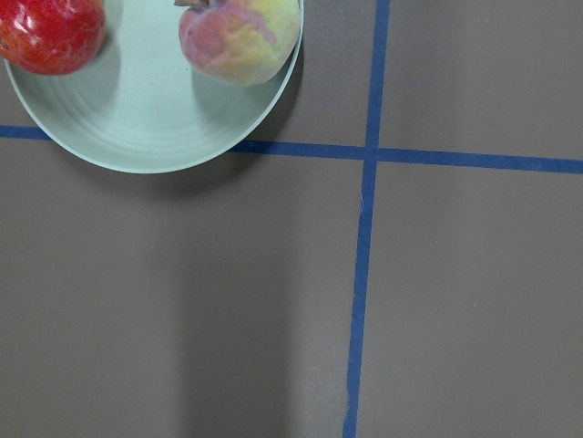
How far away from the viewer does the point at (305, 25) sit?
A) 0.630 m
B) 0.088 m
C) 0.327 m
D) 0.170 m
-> C)
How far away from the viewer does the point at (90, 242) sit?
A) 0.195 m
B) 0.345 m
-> B)
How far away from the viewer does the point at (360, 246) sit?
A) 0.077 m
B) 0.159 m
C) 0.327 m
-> C)
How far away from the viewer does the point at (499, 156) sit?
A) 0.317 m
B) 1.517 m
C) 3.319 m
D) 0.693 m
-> A)
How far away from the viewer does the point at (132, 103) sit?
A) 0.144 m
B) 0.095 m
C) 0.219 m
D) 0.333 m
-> D)
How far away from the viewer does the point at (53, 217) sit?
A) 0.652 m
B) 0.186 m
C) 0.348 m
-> C)
